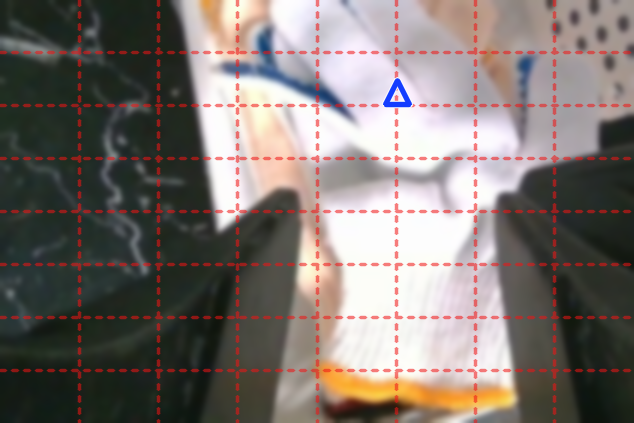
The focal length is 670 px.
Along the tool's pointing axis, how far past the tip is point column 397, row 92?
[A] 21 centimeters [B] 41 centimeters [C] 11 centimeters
C
